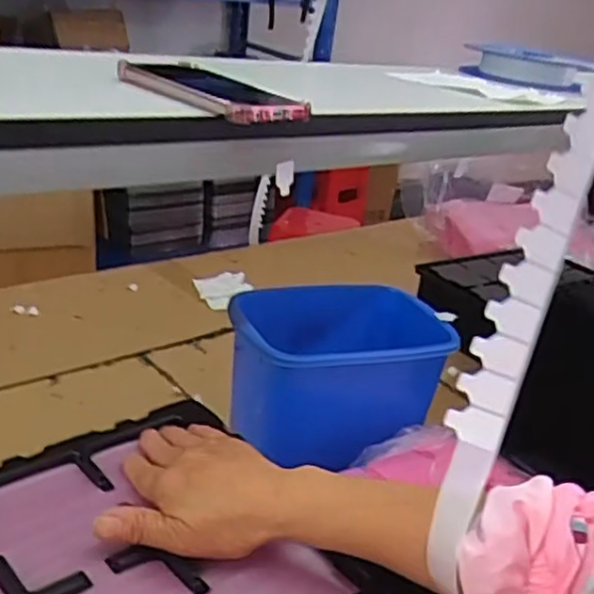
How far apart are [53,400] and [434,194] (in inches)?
44.68

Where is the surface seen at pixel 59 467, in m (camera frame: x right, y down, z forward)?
(-0.158, 0.114, 0.450)

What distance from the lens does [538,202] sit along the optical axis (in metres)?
0.36

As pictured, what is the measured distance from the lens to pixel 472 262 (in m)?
1.36

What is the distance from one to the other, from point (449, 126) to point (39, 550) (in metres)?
0.55

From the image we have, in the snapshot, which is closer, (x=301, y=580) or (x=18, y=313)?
(x=301, y=580)

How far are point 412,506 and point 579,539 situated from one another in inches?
3.36

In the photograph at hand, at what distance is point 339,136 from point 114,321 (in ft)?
2.37

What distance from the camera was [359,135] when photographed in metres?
0.64

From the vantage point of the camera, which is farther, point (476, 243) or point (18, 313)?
point (476, 243)

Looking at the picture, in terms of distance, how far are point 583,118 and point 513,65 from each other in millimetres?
772

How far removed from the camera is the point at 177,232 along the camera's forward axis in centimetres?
290.6

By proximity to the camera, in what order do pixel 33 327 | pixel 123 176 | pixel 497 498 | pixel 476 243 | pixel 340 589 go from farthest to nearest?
pixel 476 243
pixel 33 327
pixel 123 176
pixel 340 589
pixel 497 498

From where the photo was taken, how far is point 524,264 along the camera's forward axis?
362mm

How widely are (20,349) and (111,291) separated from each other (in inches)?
10.39

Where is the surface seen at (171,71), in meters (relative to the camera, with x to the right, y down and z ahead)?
(-0.112, -0.199, 0.638)

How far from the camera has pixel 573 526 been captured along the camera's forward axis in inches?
12.93

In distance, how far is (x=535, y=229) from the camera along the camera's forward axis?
361 millimetres

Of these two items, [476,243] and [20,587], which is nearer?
[20,587]

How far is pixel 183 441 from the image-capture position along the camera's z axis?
0.47 m

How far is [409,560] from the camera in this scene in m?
0.36

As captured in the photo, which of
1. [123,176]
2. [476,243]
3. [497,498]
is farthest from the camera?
[476,243]

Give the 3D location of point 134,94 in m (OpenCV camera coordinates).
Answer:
(-0.135, -0.166, 0.591)
